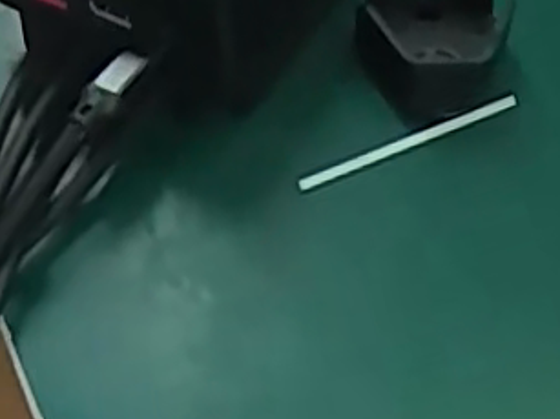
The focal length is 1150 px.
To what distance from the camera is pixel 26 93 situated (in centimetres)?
28.3

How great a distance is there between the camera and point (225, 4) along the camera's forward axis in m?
0.263

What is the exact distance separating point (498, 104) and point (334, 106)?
41mm

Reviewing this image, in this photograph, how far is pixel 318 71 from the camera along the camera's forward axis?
0.294 metres

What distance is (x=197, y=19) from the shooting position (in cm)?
26.8

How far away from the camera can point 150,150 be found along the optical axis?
0.288m

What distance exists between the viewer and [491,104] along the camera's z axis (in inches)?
11.42

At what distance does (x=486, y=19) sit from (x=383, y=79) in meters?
0.037

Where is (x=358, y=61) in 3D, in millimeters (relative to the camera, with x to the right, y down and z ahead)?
(20, -39, 296)

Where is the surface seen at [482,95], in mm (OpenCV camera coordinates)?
(50, -29, 288)

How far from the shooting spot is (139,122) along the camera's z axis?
0.949ft

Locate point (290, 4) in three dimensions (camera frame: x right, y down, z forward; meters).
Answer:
(0.003, -0.051, 0.283)

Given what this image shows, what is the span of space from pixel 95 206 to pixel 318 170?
2.14 inches

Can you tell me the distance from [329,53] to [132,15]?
5.5 centimetres

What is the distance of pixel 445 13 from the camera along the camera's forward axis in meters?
0.305

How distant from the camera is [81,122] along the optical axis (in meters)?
0.257
